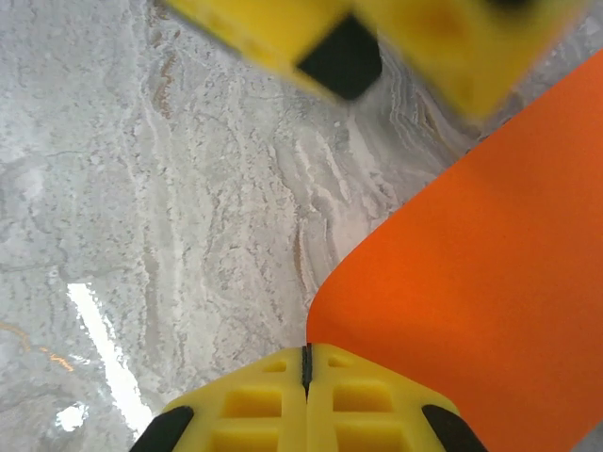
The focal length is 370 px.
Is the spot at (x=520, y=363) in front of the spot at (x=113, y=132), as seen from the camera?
Yes
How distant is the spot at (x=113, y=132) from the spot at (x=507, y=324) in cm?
17.0 centimeters
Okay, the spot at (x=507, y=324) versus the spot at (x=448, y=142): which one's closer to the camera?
The spot at (x=507, y=324)
